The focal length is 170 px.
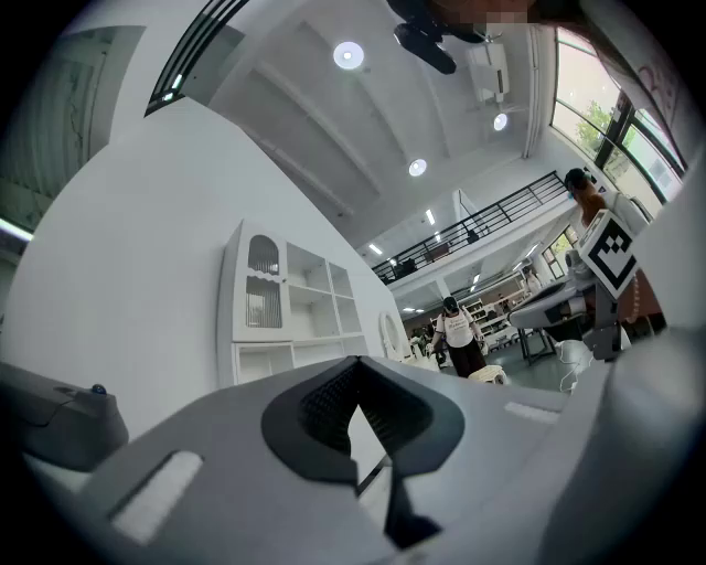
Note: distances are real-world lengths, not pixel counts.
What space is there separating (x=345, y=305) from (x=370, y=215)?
16.055 feet

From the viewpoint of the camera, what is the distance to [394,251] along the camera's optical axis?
621.6cm

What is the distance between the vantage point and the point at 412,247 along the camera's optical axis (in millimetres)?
5012

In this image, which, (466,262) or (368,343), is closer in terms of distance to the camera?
(368,343)

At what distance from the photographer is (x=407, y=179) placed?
15.910 feet

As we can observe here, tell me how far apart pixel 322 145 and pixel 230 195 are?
401.3 cm

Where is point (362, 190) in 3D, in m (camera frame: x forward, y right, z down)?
(5.103, 0.243, -2.925)

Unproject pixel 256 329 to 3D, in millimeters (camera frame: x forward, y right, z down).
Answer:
(624, -414, 213)

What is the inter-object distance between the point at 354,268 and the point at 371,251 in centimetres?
395.3

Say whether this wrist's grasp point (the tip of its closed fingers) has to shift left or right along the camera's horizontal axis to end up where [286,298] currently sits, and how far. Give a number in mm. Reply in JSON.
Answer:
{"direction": "left", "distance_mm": 367}

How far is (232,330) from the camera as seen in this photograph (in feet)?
1.766

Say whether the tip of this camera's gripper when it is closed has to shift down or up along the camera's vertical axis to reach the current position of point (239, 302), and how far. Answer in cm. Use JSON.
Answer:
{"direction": "down", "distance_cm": 4.8}

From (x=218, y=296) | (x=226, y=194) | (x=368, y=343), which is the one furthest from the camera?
(x=368, y=343)

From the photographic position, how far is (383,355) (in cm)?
187.2

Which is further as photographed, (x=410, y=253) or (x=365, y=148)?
(x=410, y=253)

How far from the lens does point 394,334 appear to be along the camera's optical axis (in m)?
2.384

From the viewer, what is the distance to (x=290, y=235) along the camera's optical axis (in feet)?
4.789

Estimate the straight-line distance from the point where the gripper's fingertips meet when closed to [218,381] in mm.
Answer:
878

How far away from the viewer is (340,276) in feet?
5.087

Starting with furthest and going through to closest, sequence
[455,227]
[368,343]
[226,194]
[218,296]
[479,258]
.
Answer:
[455,227] → [479,258] → [368,343] → [226,194] → [218,296]

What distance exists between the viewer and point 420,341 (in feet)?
7.718

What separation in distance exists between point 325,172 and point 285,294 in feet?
15.852

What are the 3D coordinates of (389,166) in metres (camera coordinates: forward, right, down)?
(4.489, 1.074, -3.475)

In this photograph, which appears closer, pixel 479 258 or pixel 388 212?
pixel 479 258

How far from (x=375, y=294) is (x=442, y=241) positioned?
3.422 meters

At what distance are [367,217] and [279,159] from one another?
334.9 cm

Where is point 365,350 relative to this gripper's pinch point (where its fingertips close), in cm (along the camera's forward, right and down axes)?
(115.3, 7.7, 51.9)
